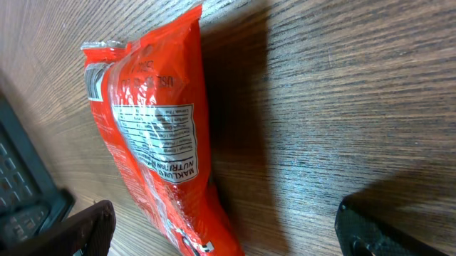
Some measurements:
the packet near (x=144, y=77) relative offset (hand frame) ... left: 1.1 inches / up: 2.1 inches / forward: 0.3 inches
